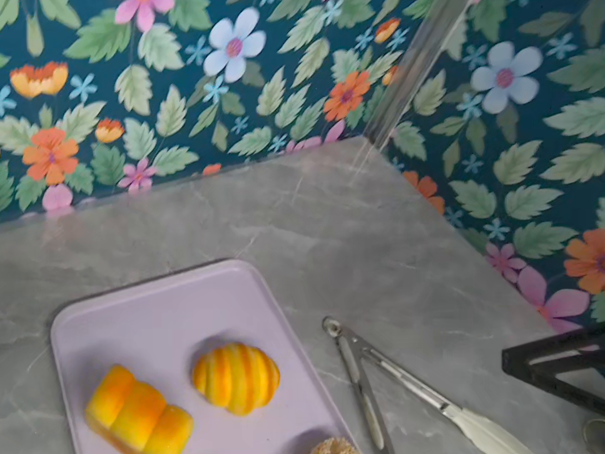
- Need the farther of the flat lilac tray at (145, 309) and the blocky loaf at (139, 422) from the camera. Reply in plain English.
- In terms of distance to the camera, between the flat lilac tray at (145, 309) and the blocky loaf at (139, 422) the larger belongs to the flat lilac tray.
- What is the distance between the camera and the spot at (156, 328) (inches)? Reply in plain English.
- Relative to the camera, the spot at (156, 328) sits at a depth of 18.1 inches.
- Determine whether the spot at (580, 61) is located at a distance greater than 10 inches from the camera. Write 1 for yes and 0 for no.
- 1
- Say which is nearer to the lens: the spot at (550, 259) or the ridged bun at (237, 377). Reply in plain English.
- Weighing the spot at (550, 259) against the ridged bun at (237, 377) for camera distance, the nearer is the ridged bun at (237, 377).
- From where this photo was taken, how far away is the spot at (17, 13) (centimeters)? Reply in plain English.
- Seen from the camera, the spot at (17, 13) lies at a depth of 35.6 centimeters.
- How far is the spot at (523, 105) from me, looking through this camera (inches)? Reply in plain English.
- The spot at (523, 105) appears at a camera distance of 28.2 inches.
